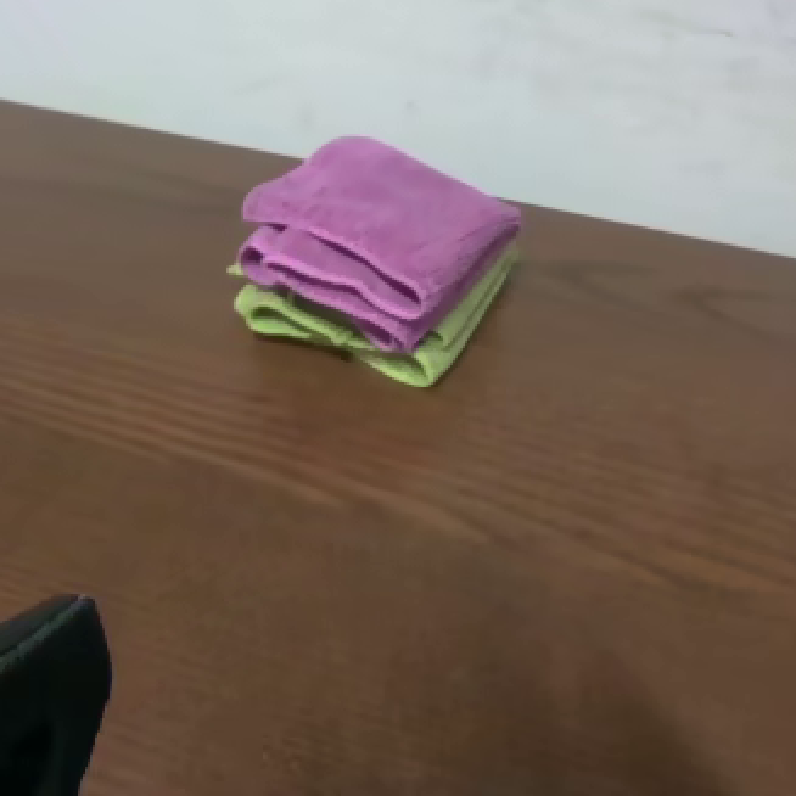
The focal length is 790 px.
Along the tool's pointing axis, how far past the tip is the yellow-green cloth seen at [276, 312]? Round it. Roughly 31 centimeters.
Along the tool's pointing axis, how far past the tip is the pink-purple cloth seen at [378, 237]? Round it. Roughly 30 centimeters.
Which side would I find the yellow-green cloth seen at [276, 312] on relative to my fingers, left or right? Left, judging by the image.
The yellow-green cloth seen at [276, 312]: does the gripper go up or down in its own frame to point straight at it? Move down.
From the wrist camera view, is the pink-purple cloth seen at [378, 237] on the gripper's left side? yep
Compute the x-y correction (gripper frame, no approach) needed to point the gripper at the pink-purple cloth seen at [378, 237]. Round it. Go 4 centimeters to the left and 4 centimeters down.
